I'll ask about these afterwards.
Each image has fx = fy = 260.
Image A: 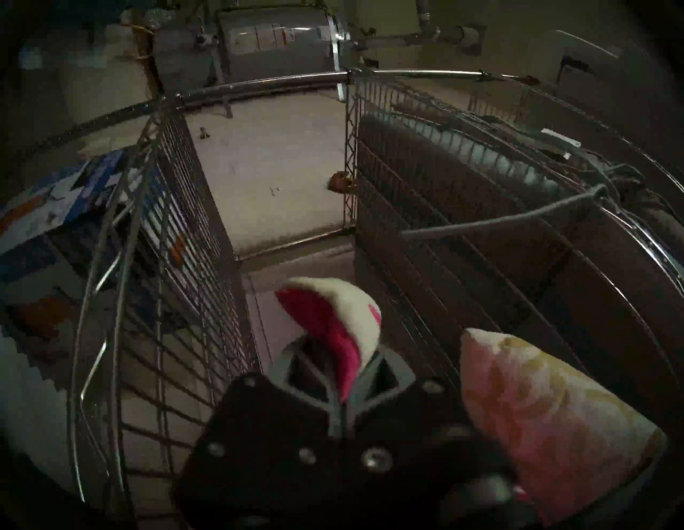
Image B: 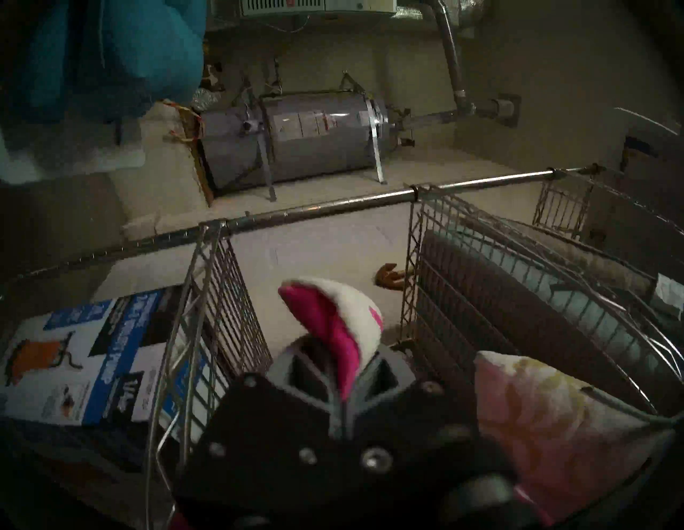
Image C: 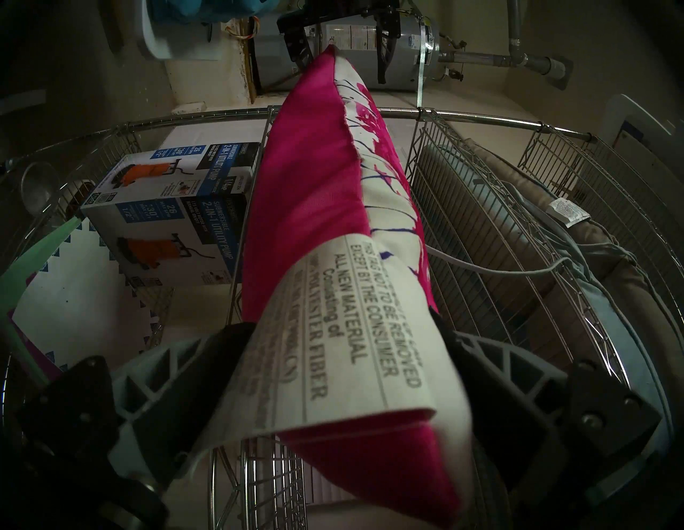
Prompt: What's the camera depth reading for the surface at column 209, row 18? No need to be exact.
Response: 378 millimetres

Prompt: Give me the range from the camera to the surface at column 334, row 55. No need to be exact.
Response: 302 millimetres

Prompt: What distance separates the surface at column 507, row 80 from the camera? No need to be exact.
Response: 2397 millimetres

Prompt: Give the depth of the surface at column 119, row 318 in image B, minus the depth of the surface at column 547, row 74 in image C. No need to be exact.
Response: -1454 millimetres

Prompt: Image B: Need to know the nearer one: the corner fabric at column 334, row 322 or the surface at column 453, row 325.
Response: The corner fabric at column 334, row 322

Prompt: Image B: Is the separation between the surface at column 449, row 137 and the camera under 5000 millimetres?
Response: Yep

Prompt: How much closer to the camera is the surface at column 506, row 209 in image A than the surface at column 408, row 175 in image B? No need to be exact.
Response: 1798 millimetres

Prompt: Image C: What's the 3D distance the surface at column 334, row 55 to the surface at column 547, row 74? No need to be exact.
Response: 2621 millimetres

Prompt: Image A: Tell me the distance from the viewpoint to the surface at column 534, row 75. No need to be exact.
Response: 1560 millimetres

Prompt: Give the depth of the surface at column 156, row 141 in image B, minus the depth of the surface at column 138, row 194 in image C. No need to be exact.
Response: 1020 millimetres

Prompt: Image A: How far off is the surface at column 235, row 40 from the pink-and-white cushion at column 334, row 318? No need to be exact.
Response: 2142 millimetres

